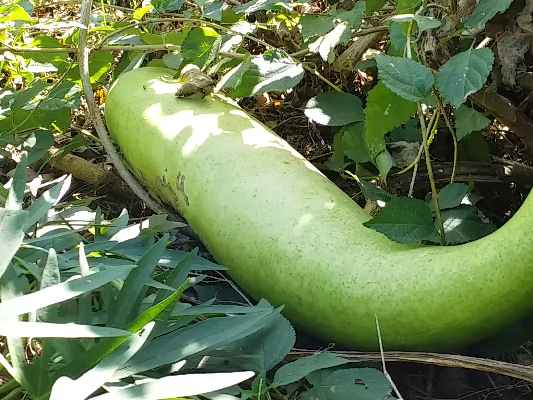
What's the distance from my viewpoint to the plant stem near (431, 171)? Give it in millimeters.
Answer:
795
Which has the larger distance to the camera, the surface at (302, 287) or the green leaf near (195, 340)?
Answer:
surface at (302, 287)
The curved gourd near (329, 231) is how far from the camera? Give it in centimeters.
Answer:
80.8
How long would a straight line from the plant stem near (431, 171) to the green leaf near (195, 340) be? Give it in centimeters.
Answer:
26.2
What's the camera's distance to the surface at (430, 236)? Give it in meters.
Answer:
0.768
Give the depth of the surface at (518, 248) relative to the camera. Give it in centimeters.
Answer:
70.9
